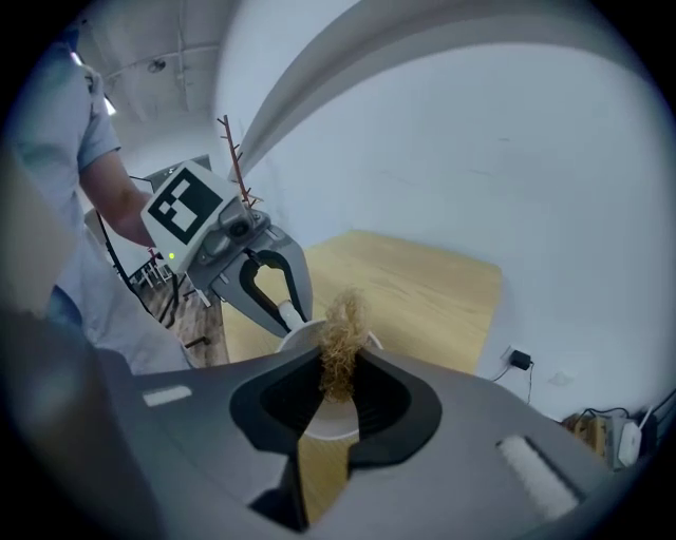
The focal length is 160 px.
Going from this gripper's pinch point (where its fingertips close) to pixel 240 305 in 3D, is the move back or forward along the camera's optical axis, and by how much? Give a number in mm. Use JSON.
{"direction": "forward", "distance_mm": 32}

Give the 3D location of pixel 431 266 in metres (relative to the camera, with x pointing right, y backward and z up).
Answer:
(0.244, -0.392, 0.005)

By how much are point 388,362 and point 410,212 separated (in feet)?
1.773

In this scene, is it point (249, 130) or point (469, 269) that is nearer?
point (469, 269)

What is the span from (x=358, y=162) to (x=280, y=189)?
845mm

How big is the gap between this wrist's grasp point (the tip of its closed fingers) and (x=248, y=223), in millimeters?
131

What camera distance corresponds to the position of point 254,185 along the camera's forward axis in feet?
5.368

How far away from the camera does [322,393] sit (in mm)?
89

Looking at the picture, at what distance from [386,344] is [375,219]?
1.710 feet

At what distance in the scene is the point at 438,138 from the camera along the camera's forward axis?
0.325m

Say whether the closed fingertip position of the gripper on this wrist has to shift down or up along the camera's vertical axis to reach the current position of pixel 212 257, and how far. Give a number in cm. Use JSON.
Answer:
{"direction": "up", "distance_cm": 6.3}

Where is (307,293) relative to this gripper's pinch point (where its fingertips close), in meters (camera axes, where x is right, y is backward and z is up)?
(-0.026, -0.054, 0.027)

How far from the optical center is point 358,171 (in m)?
0.579

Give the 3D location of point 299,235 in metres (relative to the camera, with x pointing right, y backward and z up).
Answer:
(-0.334, -1.280, 0.267)

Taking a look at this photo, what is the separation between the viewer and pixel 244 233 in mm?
142

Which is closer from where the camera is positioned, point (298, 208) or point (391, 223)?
point (391, 223)

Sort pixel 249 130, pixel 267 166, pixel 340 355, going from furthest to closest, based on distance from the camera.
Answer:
pixel 267 166 → pixel 249 130 → pixel 340 355

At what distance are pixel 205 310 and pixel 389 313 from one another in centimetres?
204.1

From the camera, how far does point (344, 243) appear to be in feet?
2.021

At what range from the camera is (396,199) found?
1.721ft

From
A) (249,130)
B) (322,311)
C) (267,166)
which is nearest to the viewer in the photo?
(322,311)

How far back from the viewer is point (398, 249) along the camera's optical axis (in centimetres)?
50.3

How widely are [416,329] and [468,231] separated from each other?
359 mm

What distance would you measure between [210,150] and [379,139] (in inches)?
108.77

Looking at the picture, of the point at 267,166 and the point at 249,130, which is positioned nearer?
the point at 249,130

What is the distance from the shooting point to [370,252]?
0.514m

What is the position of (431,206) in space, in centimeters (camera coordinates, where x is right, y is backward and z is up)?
(28.7, -44.4, 19.5)
